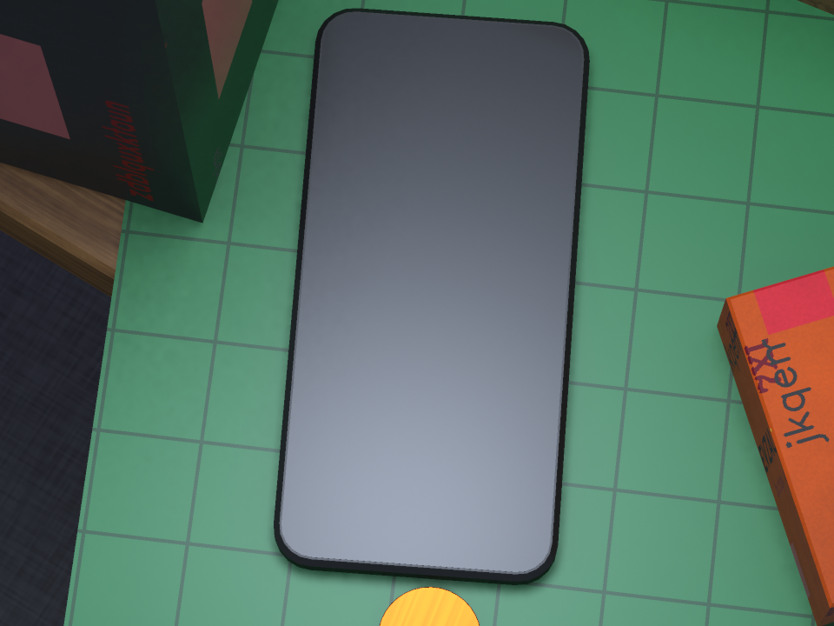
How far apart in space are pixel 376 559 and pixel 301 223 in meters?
0.088

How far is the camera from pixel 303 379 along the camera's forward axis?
0.864 m

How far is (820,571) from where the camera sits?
2.726 feet

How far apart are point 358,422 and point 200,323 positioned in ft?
0.161

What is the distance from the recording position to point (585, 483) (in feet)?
2.839

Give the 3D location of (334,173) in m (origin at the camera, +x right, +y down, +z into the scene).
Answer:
(-0.021, -0.035, 0.877)

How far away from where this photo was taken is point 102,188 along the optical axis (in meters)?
0.879

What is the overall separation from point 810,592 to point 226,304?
16.2cm

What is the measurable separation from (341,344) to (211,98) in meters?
0.073

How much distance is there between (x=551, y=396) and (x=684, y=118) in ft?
0.272

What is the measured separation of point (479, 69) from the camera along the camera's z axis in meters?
0.884

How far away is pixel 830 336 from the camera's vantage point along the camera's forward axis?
2.774ft

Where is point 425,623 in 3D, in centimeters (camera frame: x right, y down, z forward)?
(0.2, 7.6, 85.4)

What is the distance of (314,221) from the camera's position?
874 mm

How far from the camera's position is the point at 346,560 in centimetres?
85.2

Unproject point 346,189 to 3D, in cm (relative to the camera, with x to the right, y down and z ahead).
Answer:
(-1.8, -3.1, 87.6)

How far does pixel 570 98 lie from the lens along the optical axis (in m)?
0.882

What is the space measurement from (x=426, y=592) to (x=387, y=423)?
0.140ft
